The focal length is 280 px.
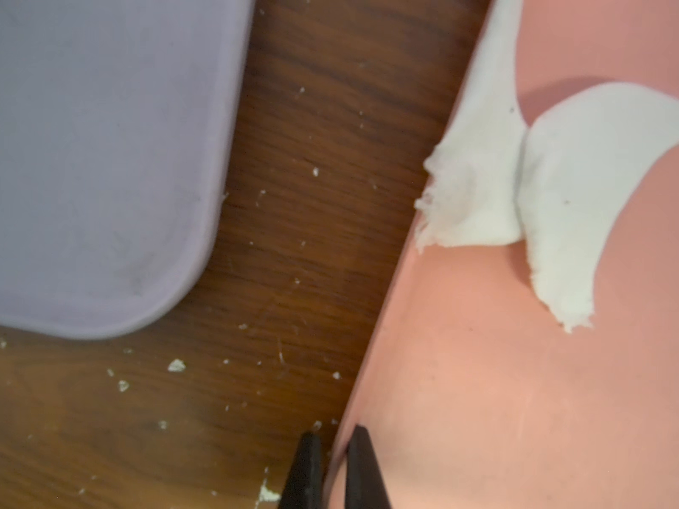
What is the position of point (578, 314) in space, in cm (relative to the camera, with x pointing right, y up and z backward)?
(7.8, -1.9, -10.0)

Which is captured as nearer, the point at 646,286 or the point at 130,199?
the point at 130,199

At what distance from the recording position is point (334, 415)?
3.75 inches

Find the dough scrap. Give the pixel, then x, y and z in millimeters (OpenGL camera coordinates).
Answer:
[549,185], at (59, 18, -88)

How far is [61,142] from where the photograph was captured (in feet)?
0.25

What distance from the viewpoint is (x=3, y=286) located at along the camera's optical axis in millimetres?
75

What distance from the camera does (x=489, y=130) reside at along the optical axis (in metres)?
0.09

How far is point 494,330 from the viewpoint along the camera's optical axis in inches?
3.86

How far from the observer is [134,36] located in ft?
0.26

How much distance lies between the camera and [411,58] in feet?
0.30

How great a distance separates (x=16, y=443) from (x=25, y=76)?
0.11 m

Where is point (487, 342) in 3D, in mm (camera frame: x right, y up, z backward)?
(49, -28, -98)

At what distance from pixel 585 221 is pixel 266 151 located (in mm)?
98

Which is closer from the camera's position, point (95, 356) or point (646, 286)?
point (95, 356)

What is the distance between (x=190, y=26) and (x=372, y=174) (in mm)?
64

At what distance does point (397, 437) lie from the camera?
0.316 ft

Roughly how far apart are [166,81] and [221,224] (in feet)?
0.13
